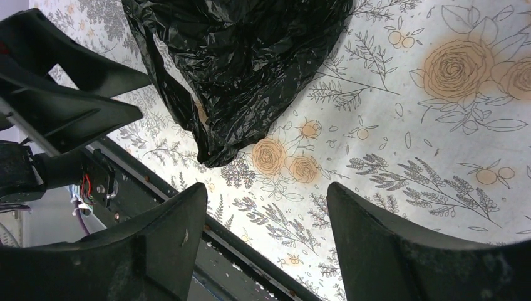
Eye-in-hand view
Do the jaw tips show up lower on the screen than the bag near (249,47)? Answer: Yes.
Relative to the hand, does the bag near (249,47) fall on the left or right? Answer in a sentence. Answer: Compared with the jaws, the bag near (249,47) is off to the left.
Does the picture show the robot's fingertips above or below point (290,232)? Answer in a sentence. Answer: In the picture, the robot's fingertips are above point (290,232).
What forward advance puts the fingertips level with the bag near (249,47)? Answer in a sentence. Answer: Counting only the direction the gripper points, the bag near (249,47) is ahead of the jaw tips by 149mm.
